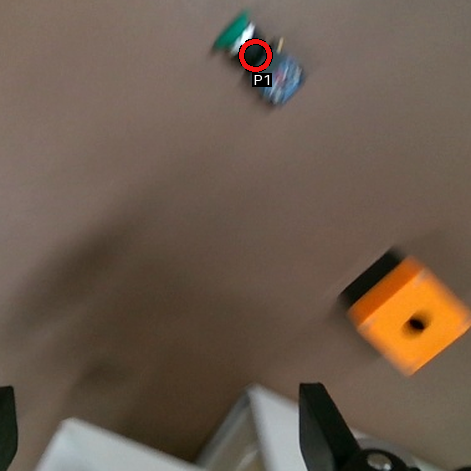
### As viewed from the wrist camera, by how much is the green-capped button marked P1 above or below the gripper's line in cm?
up: 16.7 cm

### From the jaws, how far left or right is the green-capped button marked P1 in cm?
right: 6.9 cm

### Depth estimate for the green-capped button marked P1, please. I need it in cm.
40.6 cm

